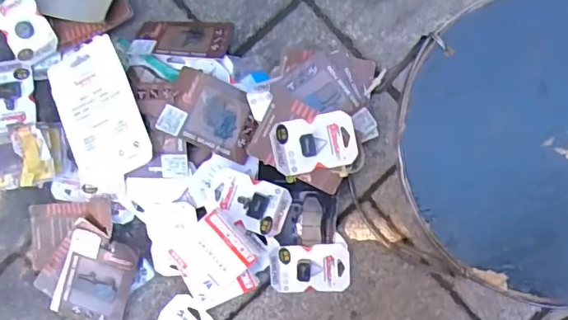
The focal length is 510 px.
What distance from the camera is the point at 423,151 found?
1.216 ft

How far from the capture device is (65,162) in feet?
2.158

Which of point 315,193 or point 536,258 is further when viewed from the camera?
point 315,193

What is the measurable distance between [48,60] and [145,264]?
0.297 meters

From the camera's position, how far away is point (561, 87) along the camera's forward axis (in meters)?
0.364

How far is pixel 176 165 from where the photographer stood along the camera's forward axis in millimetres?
613

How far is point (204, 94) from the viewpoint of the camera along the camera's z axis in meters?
0.609

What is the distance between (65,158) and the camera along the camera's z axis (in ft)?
2.149

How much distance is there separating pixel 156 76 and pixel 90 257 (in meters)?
0.239

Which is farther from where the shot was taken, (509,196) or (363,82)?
(363,82)

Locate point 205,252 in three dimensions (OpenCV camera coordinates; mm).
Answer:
(-92, 109, 597)

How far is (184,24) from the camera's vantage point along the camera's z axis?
0.666 metres

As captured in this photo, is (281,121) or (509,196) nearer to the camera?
(509,196)

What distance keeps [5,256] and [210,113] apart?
340mm

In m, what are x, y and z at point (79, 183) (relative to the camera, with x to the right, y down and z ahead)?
(-0.263, 0.030, 0.655)

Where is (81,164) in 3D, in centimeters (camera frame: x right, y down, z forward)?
(-24.7, 0.6, 62.3)

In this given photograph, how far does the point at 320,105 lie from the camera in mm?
617

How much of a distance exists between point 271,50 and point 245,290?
1.008 ft

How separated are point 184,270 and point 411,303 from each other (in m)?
0.284

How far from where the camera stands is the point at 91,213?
25.06 inches
